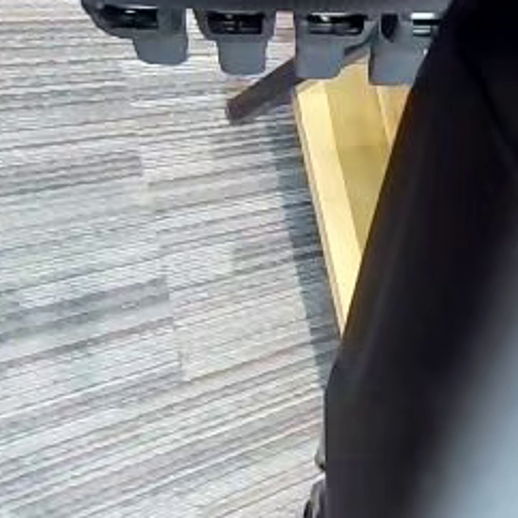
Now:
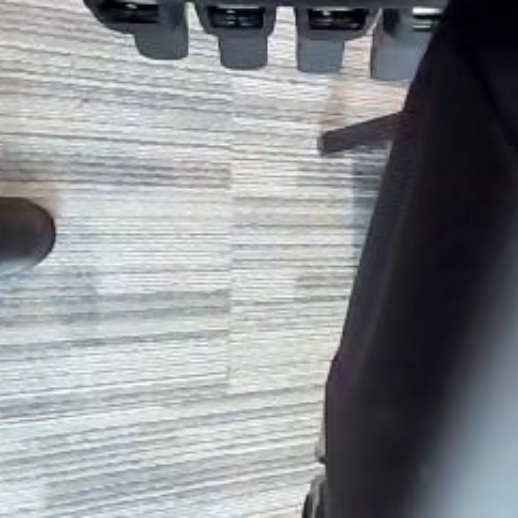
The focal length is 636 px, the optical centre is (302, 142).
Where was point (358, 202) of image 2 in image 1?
[280, 163]
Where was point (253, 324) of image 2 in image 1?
[196, 306]
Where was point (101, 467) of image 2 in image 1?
[66, 482]
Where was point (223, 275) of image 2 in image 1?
[154, 263]
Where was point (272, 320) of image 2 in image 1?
[216, 297]
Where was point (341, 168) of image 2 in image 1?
[255, 132]
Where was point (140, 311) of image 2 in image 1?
[73, 317]
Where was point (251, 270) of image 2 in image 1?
[183, 253]
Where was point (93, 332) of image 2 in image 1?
[27, 349]
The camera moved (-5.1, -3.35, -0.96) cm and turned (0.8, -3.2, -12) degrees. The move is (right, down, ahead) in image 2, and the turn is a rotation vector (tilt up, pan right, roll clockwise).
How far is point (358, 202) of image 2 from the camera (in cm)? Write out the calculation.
Same point in image 1: (280, 163)
Lens distortion: small
With the camera's turn undone = (280, 163) rotated by (-0.8, 3.2, 12) degrees = (310, 170)
Parallax in x = 310 − 358 = -48 px
Pixels from centre = 310 − 302 = 8 px
Depth = (focal length × move right − pixels from centre × move ahead) / parallax = (636 × (-5.1) − 8 × (-0.96)) / (-48) = (-3243.6 − (-7.68)) / (-48) = -3235.92 / (-48) = 67.4 cm
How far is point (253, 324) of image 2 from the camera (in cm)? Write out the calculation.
Same point in image 1: (196, 306)
Lens distortion: small
With the camera's turn undone = (196, 306) rotated by (-0.8, 3.2, 12) degrees = (199, 292)
Parallax in x = 199 − 253 = -54 px
Pixels from centre = 199 − 302 = -103 px
Depth = (focal length × move right − pixels from centre × move ahead) / parallax = (636 × (-5.1) − (-103) × (-0.96)) / (-54) = (-3243.6 − 98.88) / (-54) = -3342.48 / (-54) = 61.9 cm
